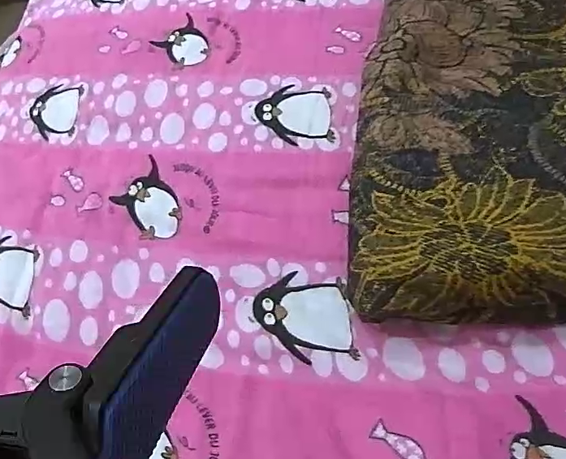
How far is the surface at <140, 255> to the pink penguin blanket at <183, 116>, in cm? Number only.
10.2
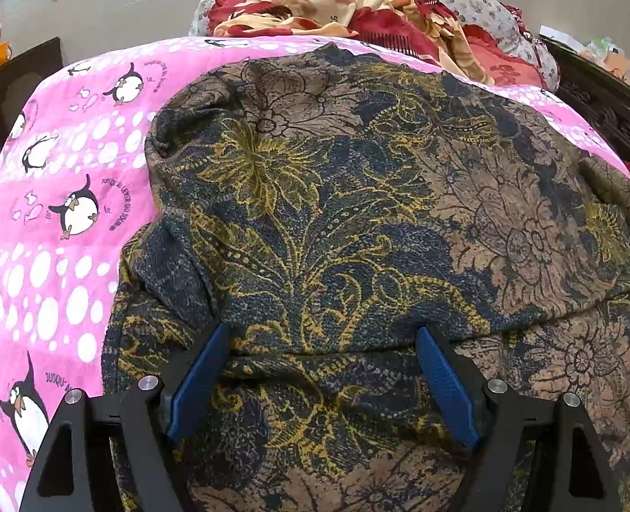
How far is the surface at <544, 129> to the surface at <237, 143>, in cm? Number only.
32.9
